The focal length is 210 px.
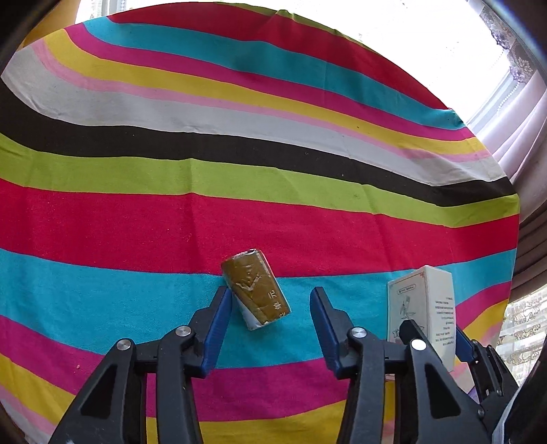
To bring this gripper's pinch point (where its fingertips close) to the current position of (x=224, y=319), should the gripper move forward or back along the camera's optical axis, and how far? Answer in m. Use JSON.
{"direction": "back", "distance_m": 0.031}

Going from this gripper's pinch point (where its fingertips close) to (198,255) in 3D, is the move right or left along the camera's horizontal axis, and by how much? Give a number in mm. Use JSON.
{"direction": "left", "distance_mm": 50}

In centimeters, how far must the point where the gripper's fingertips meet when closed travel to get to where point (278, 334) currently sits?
3.3

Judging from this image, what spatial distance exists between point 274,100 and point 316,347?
0.311 meters

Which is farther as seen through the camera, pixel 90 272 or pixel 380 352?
pixel 90 272

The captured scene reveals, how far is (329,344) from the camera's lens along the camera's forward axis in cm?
7.9

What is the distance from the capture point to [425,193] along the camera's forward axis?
0.283m

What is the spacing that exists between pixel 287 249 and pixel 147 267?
10.6cm

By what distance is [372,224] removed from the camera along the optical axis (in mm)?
205

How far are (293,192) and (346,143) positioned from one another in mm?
146

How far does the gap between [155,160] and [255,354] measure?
0.603 ft

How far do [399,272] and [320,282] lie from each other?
0.099 meters

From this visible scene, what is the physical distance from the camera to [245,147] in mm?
204

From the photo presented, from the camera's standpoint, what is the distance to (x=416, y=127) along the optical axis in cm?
33.7

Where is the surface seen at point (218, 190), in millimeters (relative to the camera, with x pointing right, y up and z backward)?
(-43, 38, -171)

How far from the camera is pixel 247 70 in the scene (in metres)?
0.264

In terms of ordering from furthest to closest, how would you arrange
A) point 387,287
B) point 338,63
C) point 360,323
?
point 338,63
point 387,287
point 360,323

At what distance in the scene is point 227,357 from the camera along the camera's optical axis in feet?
0.389

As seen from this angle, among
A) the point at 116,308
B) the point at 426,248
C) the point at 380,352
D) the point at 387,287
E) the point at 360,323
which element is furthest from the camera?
the point at 426,248

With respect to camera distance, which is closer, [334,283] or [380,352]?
[380,352]

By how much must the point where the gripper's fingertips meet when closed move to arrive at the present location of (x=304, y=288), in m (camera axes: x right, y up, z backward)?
(0.026, -0.004, -0.023)

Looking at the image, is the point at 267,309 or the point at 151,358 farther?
the point at 267,309

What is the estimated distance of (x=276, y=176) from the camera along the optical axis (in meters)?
0.197

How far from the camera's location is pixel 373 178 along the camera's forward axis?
0.245 m

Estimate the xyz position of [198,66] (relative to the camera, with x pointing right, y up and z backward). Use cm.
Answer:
(-10.9, 26.0, -23.2)

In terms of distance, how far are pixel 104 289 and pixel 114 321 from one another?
25 mm

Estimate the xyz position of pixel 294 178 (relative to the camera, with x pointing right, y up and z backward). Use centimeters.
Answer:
(2.5, 5.7, -20.2)
